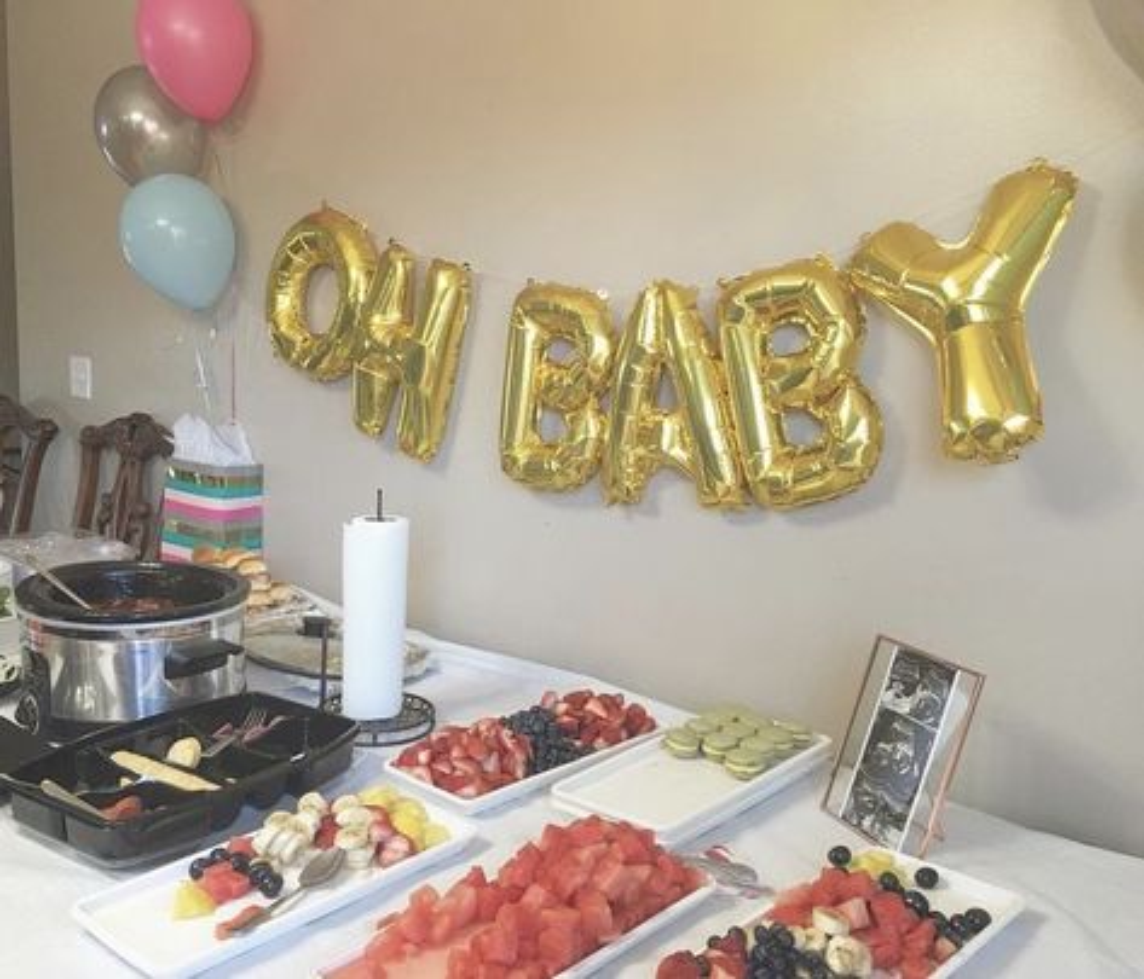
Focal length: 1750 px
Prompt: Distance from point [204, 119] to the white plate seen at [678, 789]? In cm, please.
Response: 147.5 cm

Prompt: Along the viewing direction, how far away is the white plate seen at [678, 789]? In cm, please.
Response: 206.5 cm

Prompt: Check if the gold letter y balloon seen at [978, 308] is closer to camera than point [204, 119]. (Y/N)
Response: Y

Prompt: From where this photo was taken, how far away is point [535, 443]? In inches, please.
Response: 98.1 in

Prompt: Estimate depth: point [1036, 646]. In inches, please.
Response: 82.8 in

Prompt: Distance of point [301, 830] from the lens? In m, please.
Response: 1.859 m

